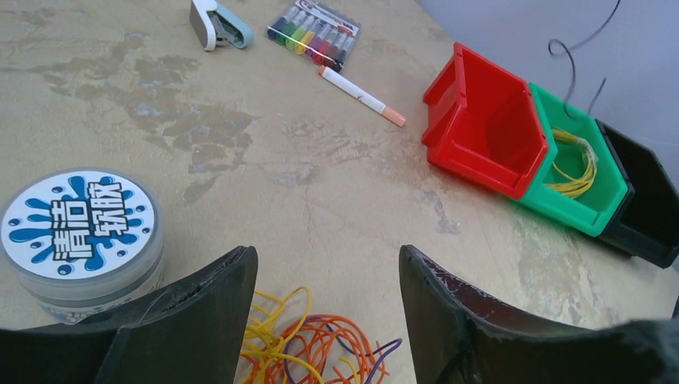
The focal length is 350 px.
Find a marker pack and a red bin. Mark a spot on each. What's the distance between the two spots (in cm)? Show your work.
Marker pack: at (312, 30), depth ~ 45.0 cm
Red bin: at (484, 139), depth ~ 49.3 cm
Offset across the image ~ 28.0 cm
Depth offset = 49.3 - 45.0 = 4.3 cm
Distance = sqrt(offset across the image**2 + depth offset**2) = sqrt(28.0**2 + 4.3**2) = 28.3 cm
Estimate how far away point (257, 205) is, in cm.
28.5
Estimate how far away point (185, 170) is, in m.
0.28
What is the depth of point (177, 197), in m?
0.26
